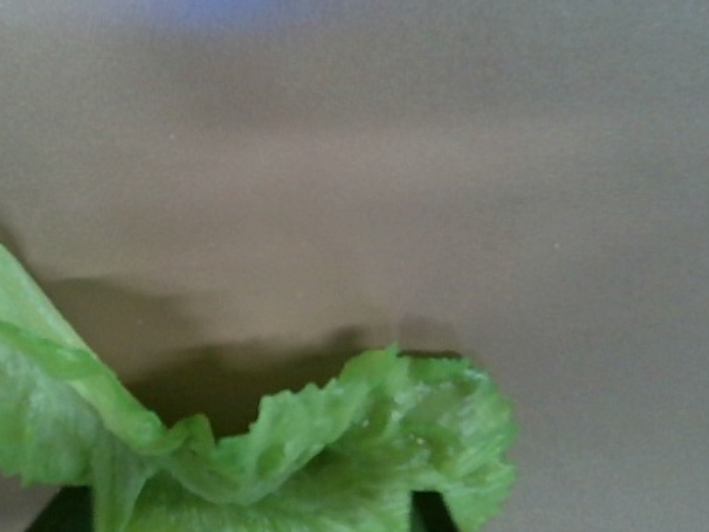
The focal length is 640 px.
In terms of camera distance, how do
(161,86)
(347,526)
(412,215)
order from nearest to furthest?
(161,86)
(412,215)
(347,526)

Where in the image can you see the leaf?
[261,461]

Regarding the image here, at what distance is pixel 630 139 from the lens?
0.15m

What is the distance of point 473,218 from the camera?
0.15 m

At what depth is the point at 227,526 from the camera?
0.16 meters

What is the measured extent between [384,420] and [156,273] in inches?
2.62

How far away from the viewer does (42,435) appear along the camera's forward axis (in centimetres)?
14.5

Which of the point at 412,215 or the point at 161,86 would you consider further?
the point at 412,215

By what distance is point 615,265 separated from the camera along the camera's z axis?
0.16m

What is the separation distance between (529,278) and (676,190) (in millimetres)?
38

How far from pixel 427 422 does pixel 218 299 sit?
0.199 ft

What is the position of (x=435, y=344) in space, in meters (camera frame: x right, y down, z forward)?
(0.020, 0.020, 0.163)

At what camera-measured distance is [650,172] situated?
0.497ft

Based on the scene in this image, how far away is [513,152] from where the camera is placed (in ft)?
0.47

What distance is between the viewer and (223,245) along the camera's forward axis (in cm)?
14.3

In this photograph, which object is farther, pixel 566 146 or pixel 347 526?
pixel 347 526

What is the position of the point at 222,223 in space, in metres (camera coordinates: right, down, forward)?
(-0.030, -0.009, 0.141)
